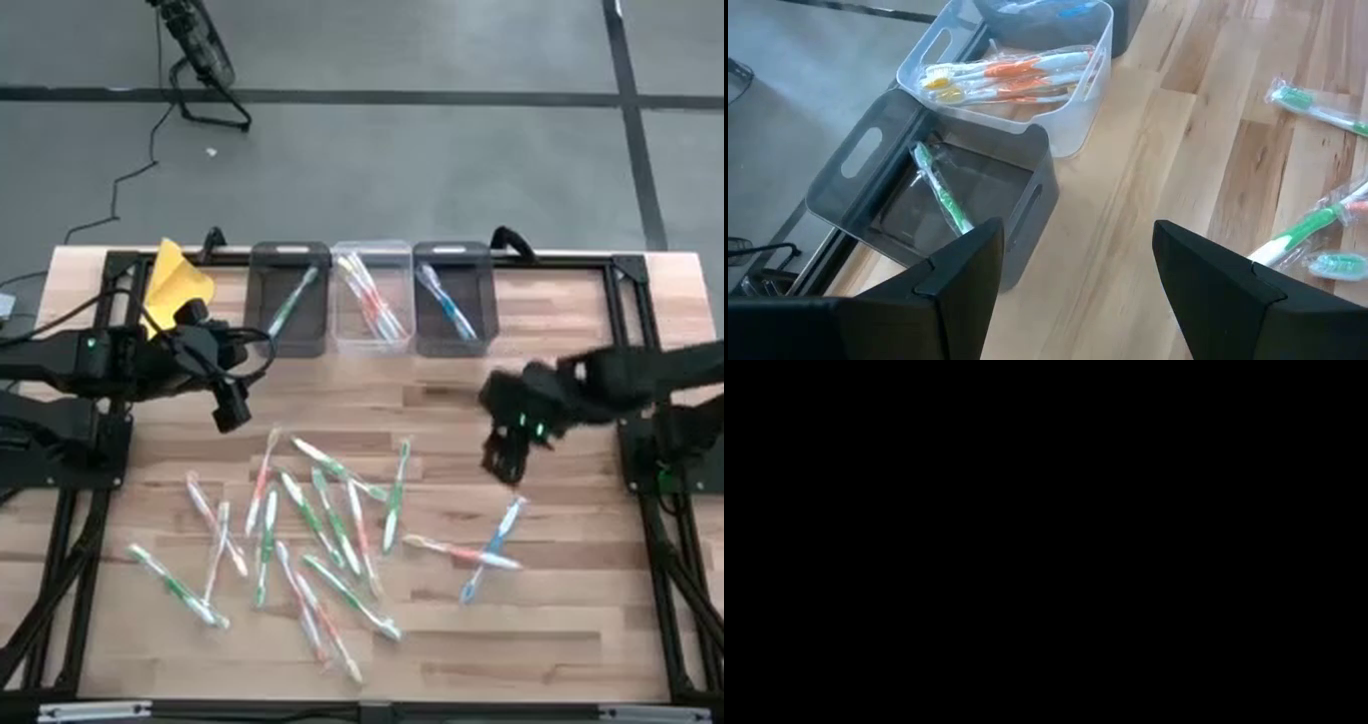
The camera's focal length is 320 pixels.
[request] Which one is closer to the lens, point <748, 124> or the green toothbrush at <940, 190>, in this image?
[reply] Going with the green toothbrush at <940, 190>.
[request] Which one is closer to the lens, point <1159, 54> or point <1248, 96>, in this image?
[reply] Going with point <1248, 96>.
[request] Which one is closer to the lens, point <1314, 91> or point <1336, 220>, in this image?
[reply] Going with point <1336, 220>.
[request] Along the viewing direction, how far away is point <1249, 158>?
[reply] 28.4cm or so.
